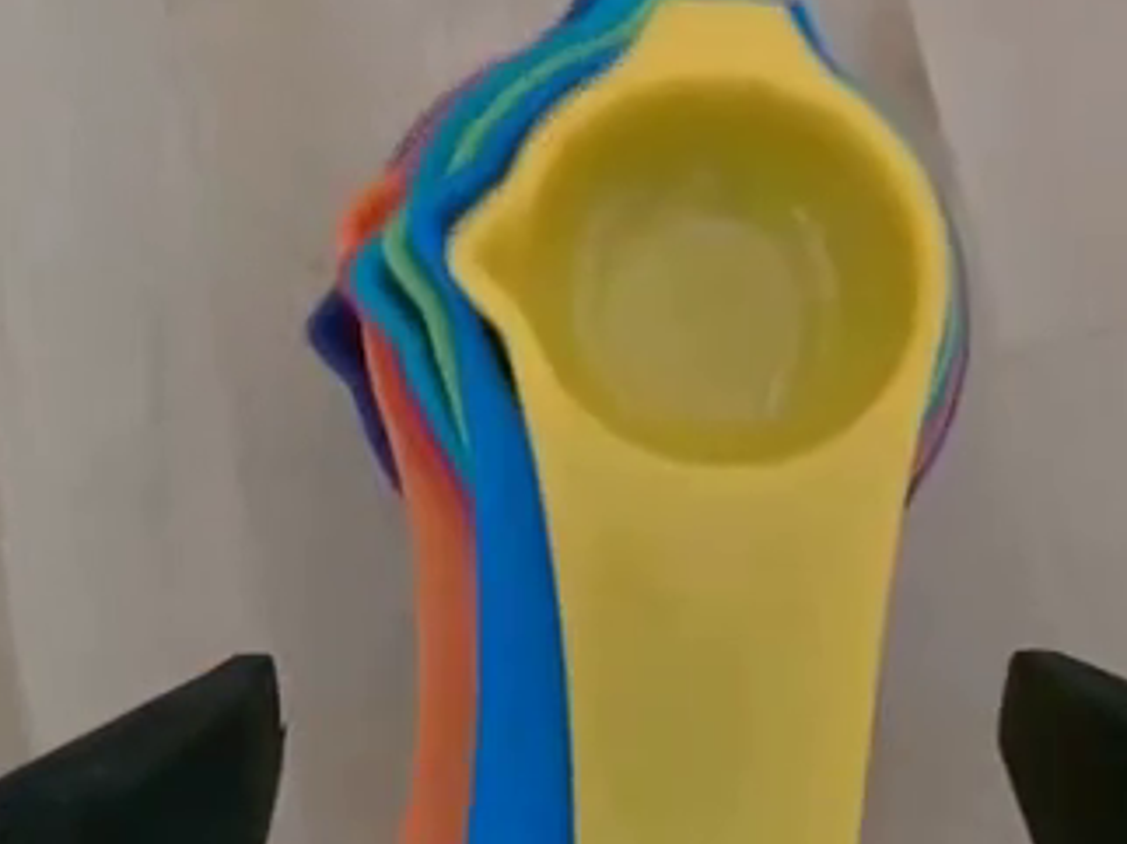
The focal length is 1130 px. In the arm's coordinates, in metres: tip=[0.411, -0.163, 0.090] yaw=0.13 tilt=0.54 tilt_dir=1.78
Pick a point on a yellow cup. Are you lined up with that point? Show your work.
Yellow cup: pixel (719, 499)
Going straight down, the gripper lands at: (628, 692)
Offset right in the picture: about 0.011 m
Offset up in the picture: about 0.022 m
Picture right, in the arm's axes = (cos(yaw), sin(yaw)) = (cos(0.13), sin(0.13)) = (0.992, 0.130)
Picture up, in the arm's axes = (-sin(yaw), cos(yaw)) = (-0.130, 0.992)
Move = offset right * picture right + offset up * picture up = 0.011 * (0.992, 0.130) + 0.022 * (-0.130, 0.992) = (0.008, 0.023) m
Goal = tip + move = (0.411, -0.163) + (0.008, 0.023) = (0.419, -0.140) m
Distance to move = sqrt(0.008^2 + 0.023^2) = 0.024 m
Lined up (within 0.02 m)? 0.024 >= 0.02, so no
